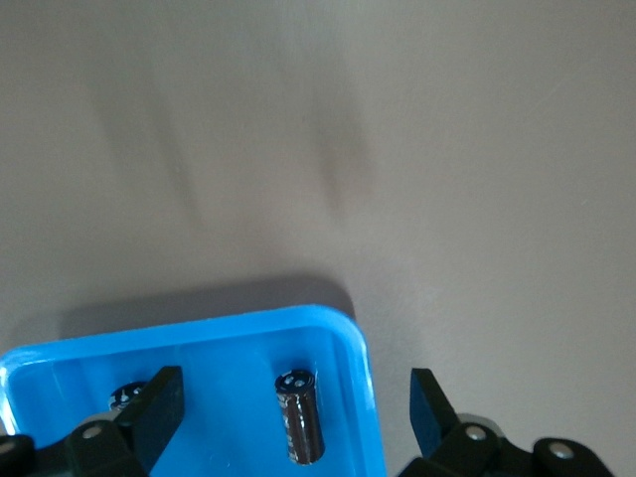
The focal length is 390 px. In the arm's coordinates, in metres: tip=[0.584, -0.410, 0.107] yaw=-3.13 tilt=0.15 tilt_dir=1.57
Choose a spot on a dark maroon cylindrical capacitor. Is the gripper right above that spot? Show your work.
Dark maroon cylindrical capacitor: pixel (296, 385)
Going straight down, the gripper lands at: (304, 310)
Gap right in the image ≈ -0.009 m
Gap up in the image ≈ -0.062 m
Image right, in the arm's axes = (cos(yaw), sin(yaw)) = (cos(-3.13), sin(-3.13)) = (-1.000, -0.012)
Image up, in the arm's axes = (-sin(yaw), cos(yaw)) = (0.012, -1.000)
Move = gap right * image right + gap up * image up = -0.009 * (-1.000, -0.012) + (-0.062) * (0.012, -1.000) = (0.008, 0.062) m
Goal = tip + move = (0.584, -0.410) + (0.008, 0.062) = (0.592, -0.348) m
Distance to move = sqrt(0.008^2 + 0.062^2) = 0.063 m
Lined up (within 0.02 m)? 0.063 >= 0.02, so no
